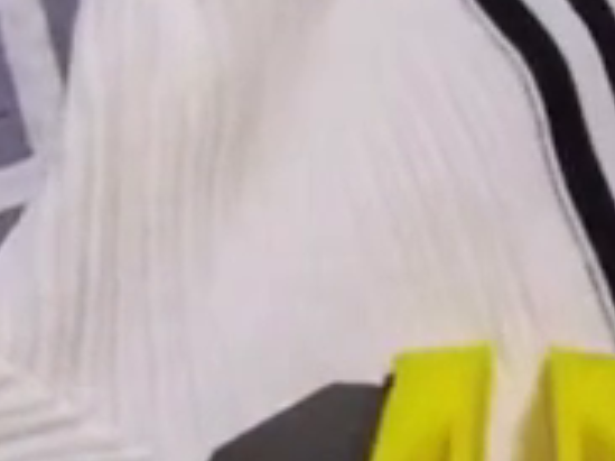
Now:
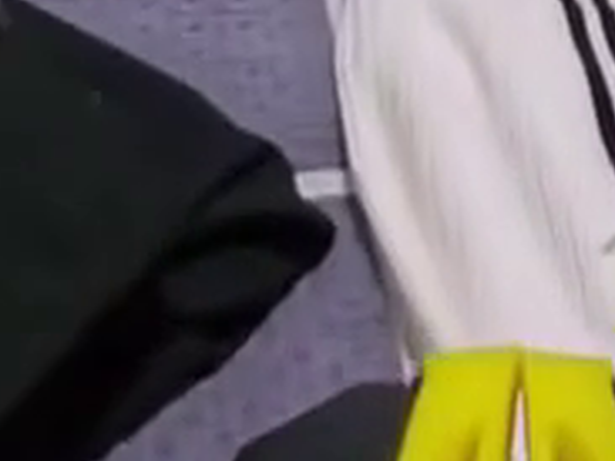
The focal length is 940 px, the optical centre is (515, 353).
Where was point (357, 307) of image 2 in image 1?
out of view
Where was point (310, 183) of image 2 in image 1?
out of view
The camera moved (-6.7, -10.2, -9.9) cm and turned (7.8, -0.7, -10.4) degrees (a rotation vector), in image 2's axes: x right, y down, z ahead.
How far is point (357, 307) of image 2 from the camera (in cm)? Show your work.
Match in image 1: out of view, so can't triangulate
Depth ≈ 30.8 cm
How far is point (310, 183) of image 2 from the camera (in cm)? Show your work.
Match in image 1: out of view, so can't triangulate
Depth ≈ 32.1 cm
